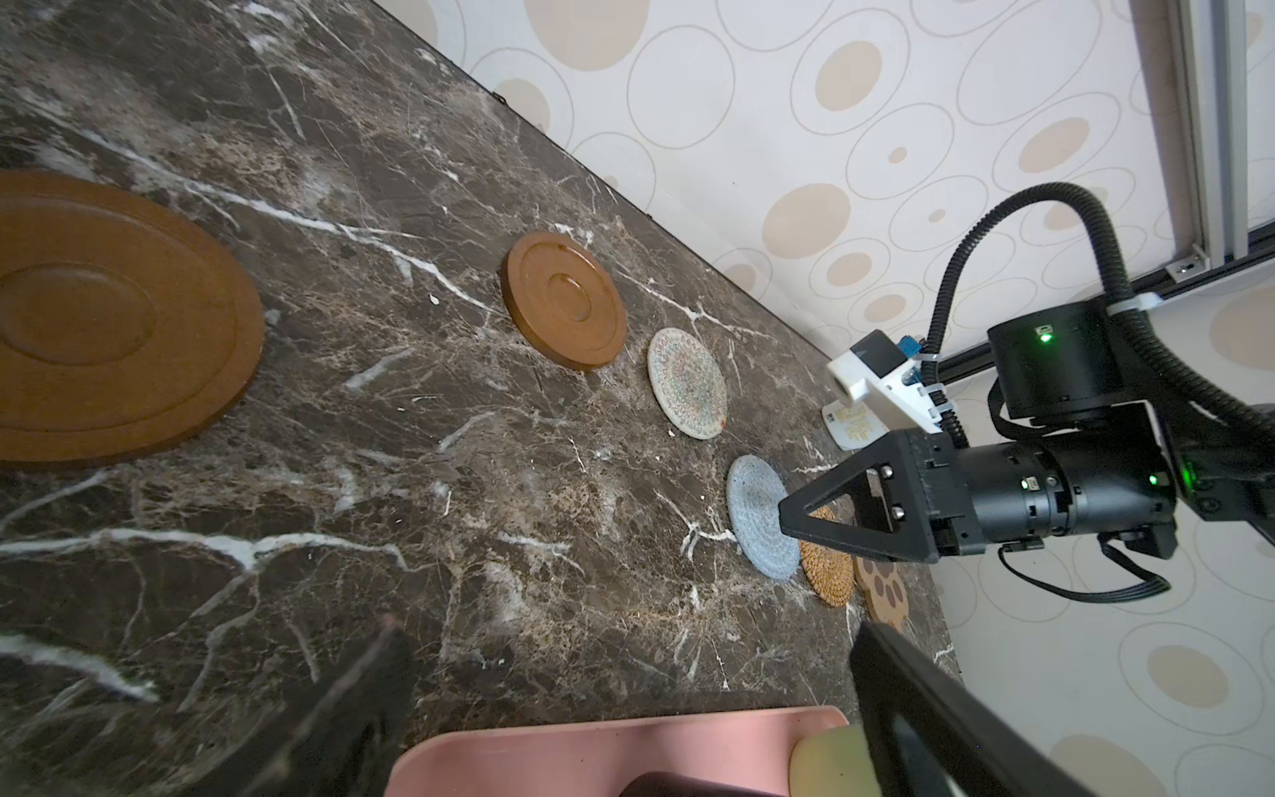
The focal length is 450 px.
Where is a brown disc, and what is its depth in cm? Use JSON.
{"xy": [130, 305], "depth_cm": 17.9}
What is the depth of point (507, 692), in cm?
22.3
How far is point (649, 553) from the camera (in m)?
0.32
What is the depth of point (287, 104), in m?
0.26
